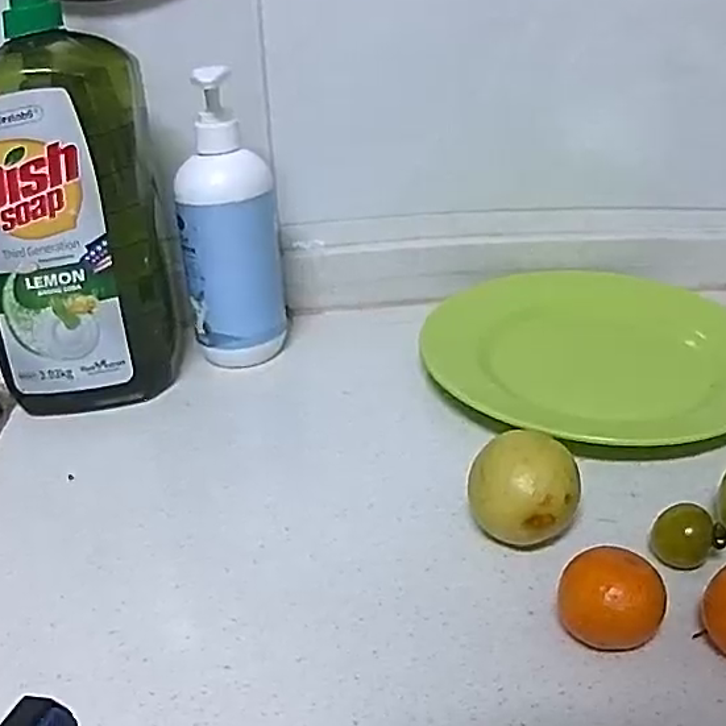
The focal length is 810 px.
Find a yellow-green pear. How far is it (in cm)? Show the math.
Location: (522, 488)
Edge pixels: (524, 431), (524, 550)
Span in the image = 550 − 431 = 119 px
Real span ≈ 5.0 cm
Distance = focal length × real span / span in the image = 810 × 5.0 / 119 = 34.0 cm
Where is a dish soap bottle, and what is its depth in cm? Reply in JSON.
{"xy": [65, 240], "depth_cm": 39.6}
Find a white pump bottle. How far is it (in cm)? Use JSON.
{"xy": [232, 260], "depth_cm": 45.3}
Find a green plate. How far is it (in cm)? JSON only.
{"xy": [601, 359], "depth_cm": 48.8}
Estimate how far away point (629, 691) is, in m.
0.288
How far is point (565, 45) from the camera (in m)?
0.486
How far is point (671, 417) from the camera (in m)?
0.428
